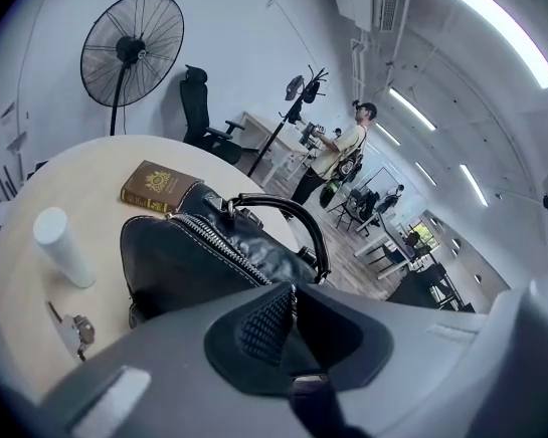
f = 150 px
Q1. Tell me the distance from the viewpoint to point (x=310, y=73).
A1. Approximately 197.0cm

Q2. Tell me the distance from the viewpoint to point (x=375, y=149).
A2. Approximately 413.2cm

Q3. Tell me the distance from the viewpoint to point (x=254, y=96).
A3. Approximately 185.6cm

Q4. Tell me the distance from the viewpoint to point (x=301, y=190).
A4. Approximately 187.2cm

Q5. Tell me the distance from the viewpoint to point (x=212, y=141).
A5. Approximately 138.3cm

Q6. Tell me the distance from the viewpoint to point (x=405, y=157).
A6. Approximately 365.5cm

